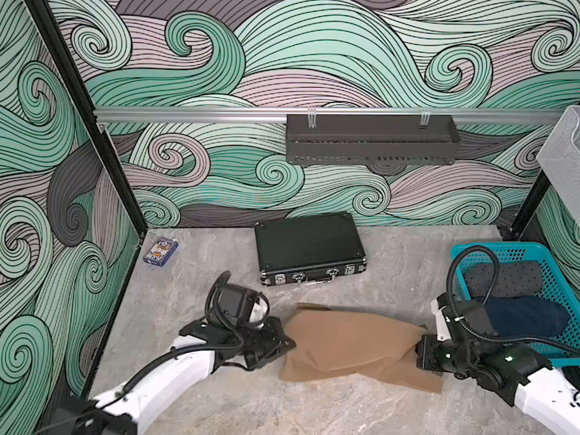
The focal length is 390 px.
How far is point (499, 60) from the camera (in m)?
0.89
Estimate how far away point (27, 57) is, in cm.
78.5
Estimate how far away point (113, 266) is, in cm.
111.6
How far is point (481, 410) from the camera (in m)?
0.88
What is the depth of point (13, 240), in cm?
74.9
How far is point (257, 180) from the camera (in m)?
1.15
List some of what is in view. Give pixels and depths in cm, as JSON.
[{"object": "grey polka dot skirt", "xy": [514, 278], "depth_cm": 103.0}, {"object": "purple card box", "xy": [161, 251], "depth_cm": 116.2}, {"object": "black hard case", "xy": [314, 249], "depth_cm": 112.5}, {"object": "aluminium back rail", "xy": [104, 115], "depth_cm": 97.0}]
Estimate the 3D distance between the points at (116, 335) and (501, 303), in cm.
96.7
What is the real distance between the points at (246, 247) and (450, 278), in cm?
70.6
